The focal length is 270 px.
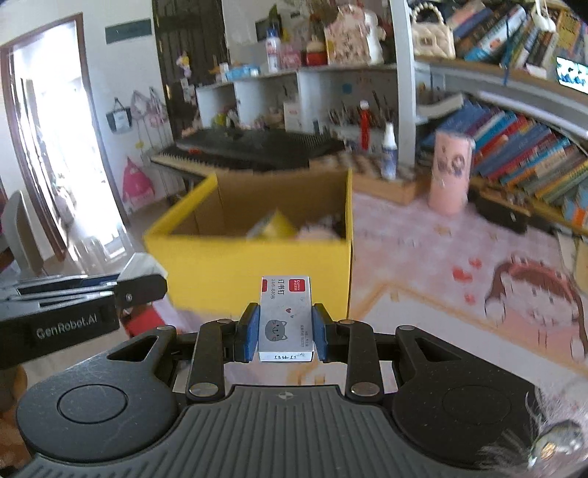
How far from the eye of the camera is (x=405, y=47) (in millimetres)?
474

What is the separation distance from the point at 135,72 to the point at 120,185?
1.098m

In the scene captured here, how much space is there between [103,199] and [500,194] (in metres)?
3.058

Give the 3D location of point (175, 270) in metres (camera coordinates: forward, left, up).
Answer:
(0.318, 0.133, -0.031)

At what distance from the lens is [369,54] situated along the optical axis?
538 millimetres

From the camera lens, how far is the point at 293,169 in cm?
70.2

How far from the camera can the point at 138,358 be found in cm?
7.3

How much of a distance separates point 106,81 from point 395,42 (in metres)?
2.453

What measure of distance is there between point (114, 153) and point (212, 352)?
2.675 m

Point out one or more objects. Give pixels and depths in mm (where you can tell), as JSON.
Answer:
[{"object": "cartoon mat", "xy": [515, 291], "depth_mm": 303}, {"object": "yellow box", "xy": [257, 272]}, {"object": "spray bottle", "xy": [388, 151], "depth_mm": 531}]

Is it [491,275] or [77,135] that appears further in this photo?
[77,135]

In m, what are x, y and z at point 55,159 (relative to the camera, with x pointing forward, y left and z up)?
(2.082, 2.471, 0.926)

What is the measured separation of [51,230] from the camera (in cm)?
189.2

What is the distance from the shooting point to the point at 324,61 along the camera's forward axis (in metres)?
0.723

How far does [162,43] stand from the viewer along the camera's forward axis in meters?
1.819

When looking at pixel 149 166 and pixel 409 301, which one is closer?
pixel 409 301

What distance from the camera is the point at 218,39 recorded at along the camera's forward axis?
1.335 m

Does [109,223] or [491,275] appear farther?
[109,223]
